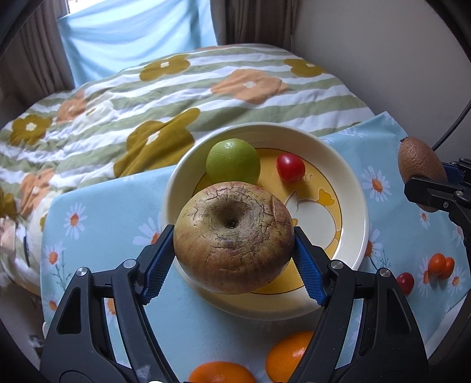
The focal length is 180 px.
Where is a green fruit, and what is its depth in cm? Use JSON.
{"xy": [232, 160], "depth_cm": 15.6}
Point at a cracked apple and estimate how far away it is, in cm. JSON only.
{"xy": [234, 233], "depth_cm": 8.5}
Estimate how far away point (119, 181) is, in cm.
20.7
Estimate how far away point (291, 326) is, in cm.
12.3
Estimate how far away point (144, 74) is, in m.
0.701
